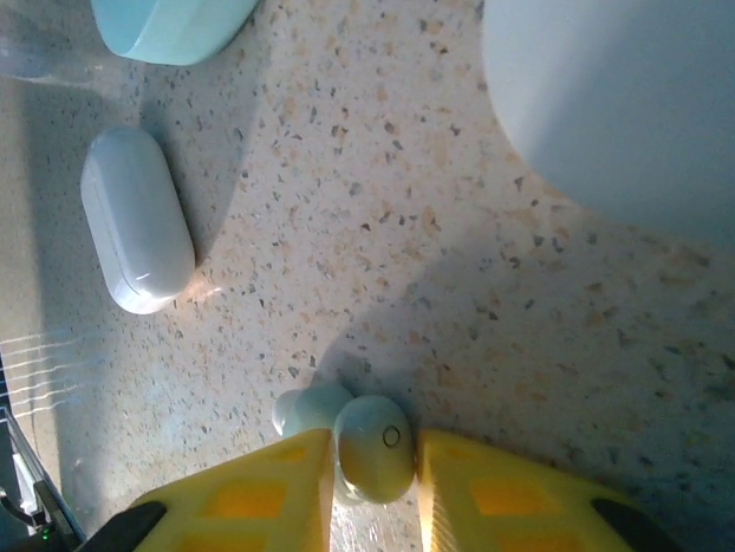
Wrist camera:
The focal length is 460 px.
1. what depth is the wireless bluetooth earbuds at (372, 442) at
about 0.089 metres
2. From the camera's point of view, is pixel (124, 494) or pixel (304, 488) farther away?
pixel (124, 494)
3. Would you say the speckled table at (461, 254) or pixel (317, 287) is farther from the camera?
pixel (317, 287)
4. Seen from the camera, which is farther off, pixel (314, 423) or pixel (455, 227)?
pixel (314, 423)
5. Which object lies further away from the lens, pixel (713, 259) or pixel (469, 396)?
pixel (469, 396)
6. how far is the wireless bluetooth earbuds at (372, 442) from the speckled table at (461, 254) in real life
about 0.040 metres
